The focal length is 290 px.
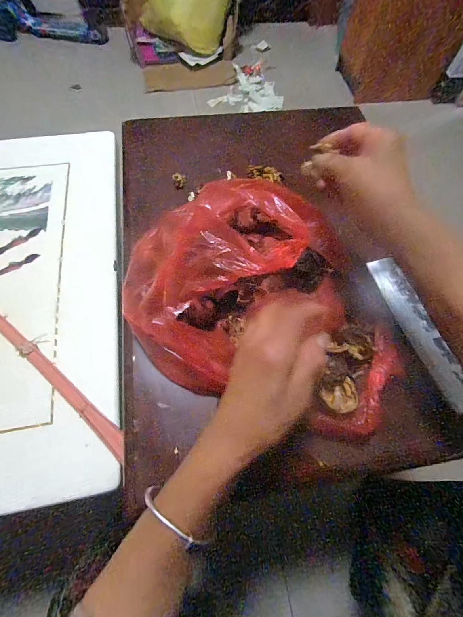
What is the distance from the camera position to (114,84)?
1468 millimetres

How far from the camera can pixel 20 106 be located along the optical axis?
4.637 ft

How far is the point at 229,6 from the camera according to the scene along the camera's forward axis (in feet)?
4.52

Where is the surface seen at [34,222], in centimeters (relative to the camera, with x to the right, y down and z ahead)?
(-32.3, -14.2, 47.7)

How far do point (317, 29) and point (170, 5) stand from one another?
2.319 ft

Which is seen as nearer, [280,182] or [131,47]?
[280,182]

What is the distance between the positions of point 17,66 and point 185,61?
826 millimetres

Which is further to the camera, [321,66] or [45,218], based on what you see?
[321,66]

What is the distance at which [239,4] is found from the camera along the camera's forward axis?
4.493 feet

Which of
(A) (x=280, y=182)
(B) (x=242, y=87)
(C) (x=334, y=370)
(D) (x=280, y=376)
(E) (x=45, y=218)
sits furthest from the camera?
(B) (x=242, y=87)

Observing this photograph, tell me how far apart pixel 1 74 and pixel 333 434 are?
81.11 inches

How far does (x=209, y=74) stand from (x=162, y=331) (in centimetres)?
177.0

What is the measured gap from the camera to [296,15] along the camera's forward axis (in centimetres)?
138.6

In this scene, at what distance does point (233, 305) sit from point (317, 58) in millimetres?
1761

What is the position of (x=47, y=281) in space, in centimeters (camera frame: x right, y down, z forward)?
(-27.2, -4.0, 43.0)

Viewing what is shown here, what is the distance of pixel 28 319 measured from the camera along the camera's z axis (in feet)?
1.32

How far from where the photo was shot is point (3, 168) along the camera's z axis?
1.736 ft

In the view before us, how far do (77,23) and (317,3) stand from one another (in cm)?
126.0

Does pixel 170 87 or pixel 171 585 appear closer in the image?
pixel 171 585

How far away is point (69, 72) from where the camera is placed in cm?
145.1

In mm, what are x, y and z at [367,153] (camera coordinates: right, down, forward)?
(122, -139, 261)

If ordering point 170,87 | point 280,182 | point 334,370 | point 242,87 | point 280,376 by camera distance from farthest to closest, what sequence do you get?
point 170,87, point 242,87, point 280,182, point 334,370, point 280,376

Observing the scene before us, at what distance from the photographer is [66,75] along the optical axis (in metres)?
1.45
